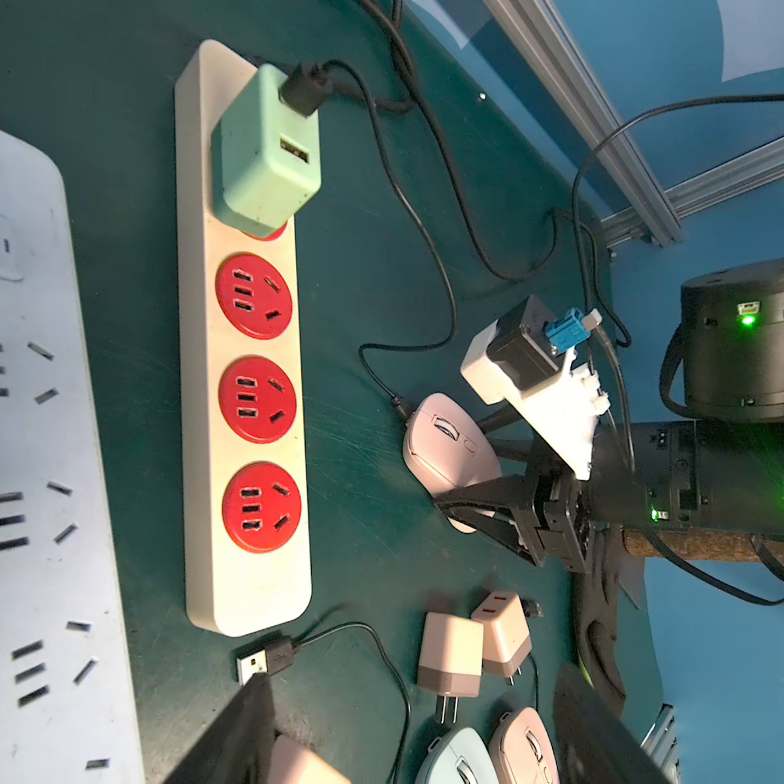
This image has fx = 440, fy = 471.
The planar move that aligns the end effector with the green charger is 2.1 inches left and 3.8 inches up.
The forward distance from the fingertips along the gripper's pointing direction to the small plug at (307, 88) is 5.2 inches.
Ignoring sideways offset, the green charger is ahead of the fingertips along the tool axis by 4.7 inches.
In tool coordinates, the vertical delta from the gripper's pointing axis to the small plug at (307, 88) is 4.7 inches up.
